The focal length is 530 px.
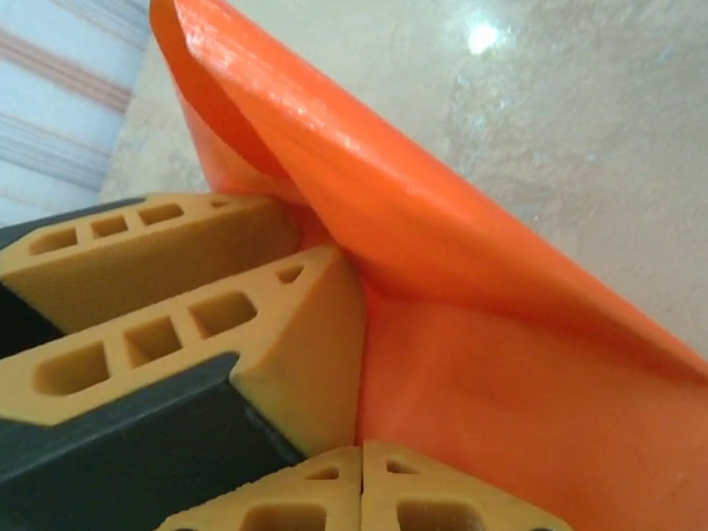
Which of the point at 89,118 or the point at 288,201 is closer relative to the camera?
the point at 288,201

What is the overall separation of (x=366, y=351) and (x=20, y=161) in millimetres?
656

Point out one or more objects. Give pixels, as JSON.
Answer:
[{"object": "paper", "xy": [501, 362]}]

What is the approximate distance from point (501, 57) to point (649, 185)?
4.51 inches

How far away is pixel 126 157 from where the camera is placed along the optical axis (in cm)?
62.0

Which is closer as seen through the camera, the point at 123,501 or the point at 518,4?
the point at 123,501

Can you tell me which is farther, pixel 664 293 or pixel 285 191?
pixel 664 293

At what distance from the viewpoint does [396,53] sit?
0.351m

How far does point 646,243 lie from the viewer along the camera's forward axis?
0.219 meters

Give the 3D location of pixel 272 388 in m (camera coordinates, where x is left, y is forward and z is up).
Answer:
(0.012, 0.076, -0.018)

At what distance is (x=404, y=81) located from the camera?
34.0cm

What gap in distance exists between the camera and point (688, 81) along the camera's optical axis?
224 millimetres

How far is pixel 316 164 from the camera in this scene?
0.078 metres

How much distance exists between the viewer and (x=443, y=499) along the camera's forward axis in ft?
0.233

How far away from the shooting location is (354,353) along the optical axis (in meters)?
0.100

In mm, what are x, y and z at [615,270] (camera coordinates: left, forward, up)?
(-112, 225, -2)

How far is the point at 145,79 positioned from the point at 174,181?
0.196m

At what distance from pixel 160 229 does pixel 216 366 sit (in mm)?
56
